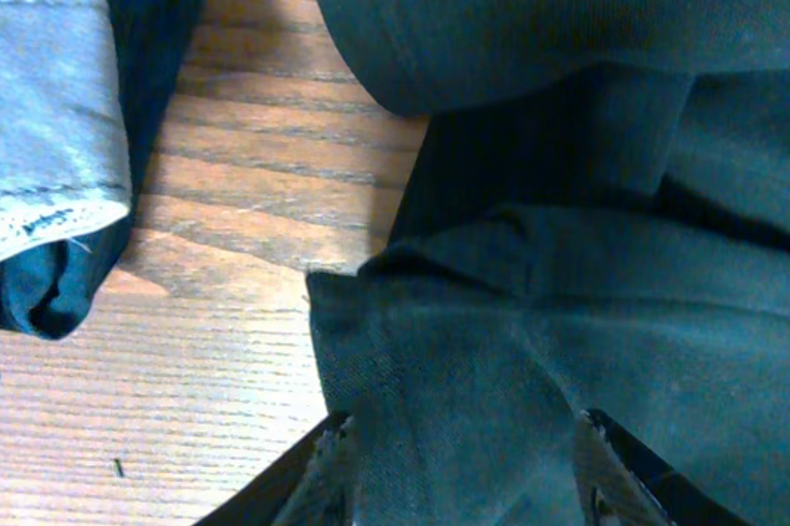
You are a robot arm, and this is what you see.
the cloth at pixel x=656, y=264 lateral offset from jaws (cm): 5.7 right
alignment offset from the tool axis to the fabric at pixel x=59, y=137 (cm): 6.5 left; 5.7 up
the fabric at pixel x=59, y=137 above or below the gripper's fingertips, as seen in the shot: above
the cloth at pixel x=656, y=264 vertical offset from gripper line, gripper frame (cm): 1.0 up
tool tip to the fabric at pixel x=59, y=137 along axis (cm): 0.7
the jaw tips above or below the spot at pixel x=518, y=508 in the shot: above
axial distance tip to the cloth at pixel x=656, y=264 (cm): 5.8
